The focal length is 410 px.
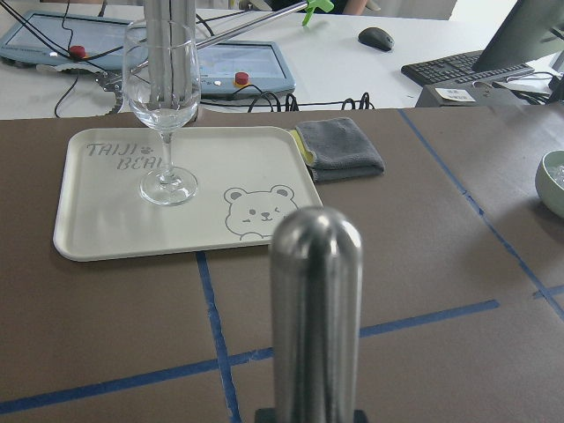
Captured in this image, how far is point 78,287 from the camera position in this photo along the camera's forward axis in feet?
1.327

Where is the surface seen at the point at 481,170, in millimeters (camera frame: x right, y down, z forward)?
(318, -69, 654)

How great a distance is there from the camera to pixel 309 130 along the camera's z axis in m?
0.634

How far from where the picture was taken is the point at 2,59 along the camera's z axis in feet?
2.753

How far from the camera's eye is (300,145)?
611 mm

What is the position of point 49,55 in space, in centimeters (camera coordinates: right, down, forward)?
(-47.7, -32.6, 83.7)

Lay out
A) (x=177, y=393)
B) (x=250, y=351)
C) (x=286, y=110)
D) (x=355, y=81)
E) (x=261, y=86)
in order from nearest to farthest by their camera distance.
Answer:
(x=177, y=393) → (x=250, y=351) → (x=286, y=110) → (x=261, y=86) → (x=355, y=81)

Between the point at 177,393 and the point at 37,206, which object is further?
the point at 37,206

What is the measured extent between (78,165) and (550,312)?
598mm

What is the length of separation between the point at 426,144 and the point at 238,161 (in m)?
0.326

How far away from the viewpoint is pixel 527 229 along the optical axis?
571 millimetres

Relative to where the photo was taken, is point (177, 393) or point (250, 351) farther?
point (250, 351)

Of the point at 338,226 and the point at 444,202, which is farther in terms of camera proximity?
the point at 444,202

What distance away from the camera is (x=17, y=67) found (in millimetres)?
832

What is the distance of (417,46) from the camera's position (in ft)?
4.055

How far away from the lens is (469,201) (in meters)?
0.595

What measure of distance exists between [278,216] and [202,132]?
0.190 metres

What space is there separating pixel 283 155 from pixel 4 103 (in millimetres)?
543

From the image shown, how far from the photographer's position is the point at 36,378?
341 millimetres

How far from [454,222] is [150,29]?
1.437ft

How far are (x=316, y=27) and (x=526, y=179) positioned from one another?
79.7 centimetres

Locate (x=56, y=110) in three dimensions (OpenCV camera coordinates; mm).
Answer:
(-417, -191, 757)

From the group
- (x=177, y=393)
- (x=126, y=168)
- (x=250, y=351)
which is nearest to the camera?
(x=177, y=393)
